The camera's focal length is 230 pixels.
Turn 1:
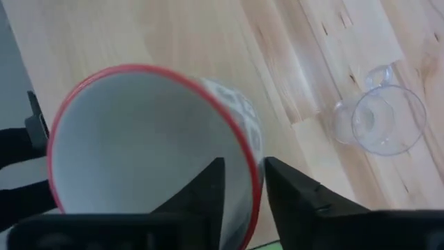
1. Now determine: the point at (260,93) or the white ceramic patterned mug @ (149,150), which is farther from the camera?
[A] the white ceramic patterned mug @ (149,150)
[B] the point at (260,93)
[B] the point at (260,93)
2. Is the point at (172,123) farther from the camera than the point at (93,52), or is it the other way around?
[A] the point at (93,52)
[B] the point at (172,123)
[A] the point at (93,52)
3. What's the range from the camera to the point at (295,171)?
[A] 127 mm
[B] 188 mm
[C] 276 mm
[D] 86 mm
[D] 86 mm
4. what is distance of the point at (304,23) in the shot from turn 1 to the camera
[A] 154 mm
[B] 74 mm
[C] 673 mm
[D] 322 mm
[D] 322 mm
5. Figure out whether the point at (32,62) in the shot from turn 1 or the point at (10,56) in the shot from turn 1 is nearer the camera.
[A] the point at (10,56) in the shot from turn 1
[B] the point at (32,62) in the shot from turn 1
[B] the point at (32,62) in the shot from turn 1
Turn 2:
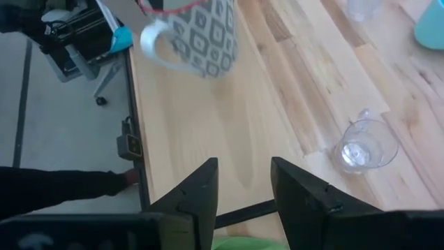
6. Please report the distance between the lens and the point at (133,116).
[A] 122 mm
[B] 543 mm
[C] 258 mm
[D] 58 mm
[B] 543 mm
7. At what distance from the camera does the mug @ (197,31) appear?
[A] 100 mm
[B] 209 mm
[B] 209 mm
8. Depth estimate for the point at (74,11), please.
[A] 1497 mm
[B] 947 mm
[B] 947 mm
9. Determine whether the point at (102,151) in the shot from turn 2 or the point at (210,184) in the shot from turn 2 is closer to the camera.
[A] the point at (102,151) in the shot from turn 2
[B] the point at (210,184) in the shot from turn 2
[B] the point at (210,184) in the shot from turn 2
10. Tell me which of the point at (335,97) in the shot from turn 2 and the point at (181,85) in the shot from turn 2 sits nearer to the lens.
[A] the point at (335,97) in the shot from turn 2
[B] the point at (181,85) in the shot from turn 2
[B] the point at (181,85) in the shot from turn 2
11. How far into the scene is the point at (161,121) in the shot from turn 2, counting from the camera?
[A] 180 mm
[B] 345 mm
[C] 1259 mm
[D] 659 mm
[B] 345 mm
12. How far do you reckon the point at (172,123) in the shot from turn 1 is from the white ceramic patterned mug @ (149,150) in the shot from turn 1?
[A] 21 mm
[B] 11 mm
[A] 21 mm
